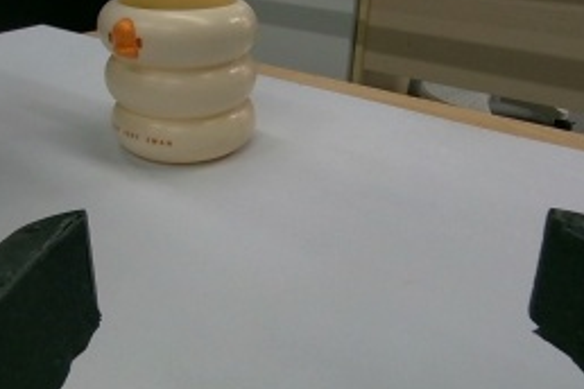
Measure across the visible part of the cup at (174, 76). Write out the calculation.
True span ≈ 9.6 cm
Edge pixels: (105, 76), (254, 76)
Span in pixels = 254 - 105 = 149 px
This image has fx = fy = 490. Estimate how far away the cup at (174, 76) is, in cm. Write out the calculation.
Distance from the camera = focal length · true span / span in pixels = 490 · 9.6 / 149 = 31.6 cm
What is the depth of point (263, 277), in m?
0.240
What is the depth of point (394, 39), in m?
1.479
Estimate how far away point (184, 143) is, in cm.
32.0
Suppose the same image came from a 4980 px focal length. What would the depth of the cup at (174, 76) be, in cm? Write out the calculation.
Distance from the camera = focal length · true span / span in pixels = 4980 · 9.6 / 149 = 320.9 cm
